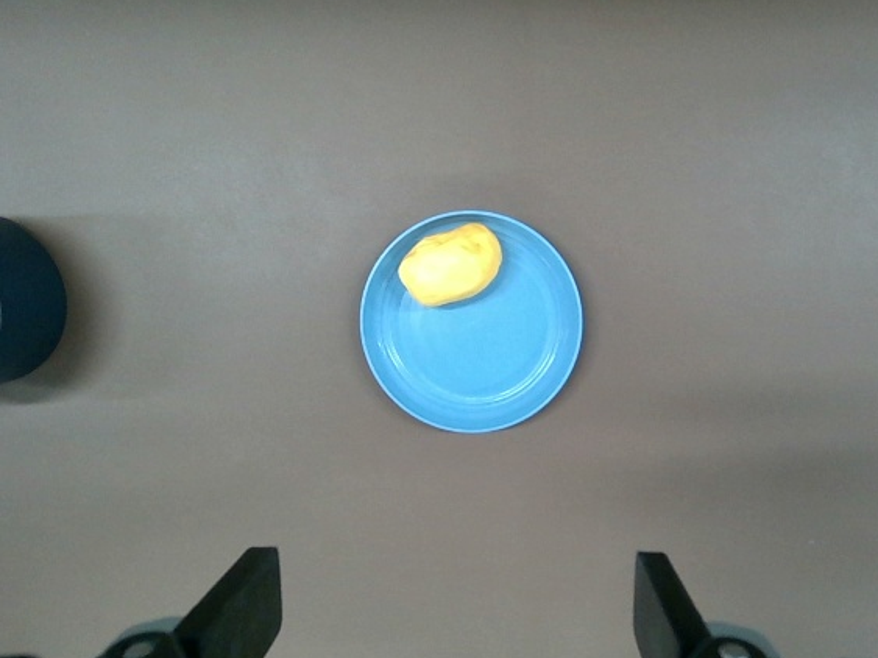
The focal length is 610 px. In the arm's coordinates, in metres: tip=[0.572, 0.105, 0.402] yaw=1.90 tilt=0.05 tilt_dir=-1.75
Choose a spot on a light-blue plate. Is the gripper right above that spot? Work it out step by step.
Light-blue plate: at (476, 364)
Spot straight below the gripper: (506, 369)
Gap right in the image ≈ -0.028 m
Gap up in the image ≈ 0.005 m
Image right, in the arm's axes = (cos(yaw), sin(yaw)) = (cos(1.90), sin(1.90)) = (-0.323, 0.946)
Image up, in the arm's axes = (-sin(yaw), cos(yaw)) = (-0.946, -0.323)
Move = gap right × image right + gap up × image up = -0.028 × (-0.323, 0.946) + 0.005 × (-0.946, -0.323) = (0.004, -0.028) m
Goal = tip + move = (0.572, 0.105) + (0.004, -0.028) = (0.576, 0.077) m
Length of the move = √(0.004² + (-0.028)²) = 0.028 m
Lined up (within 0.02 m)? 0.028 ≥ 0.02, so no
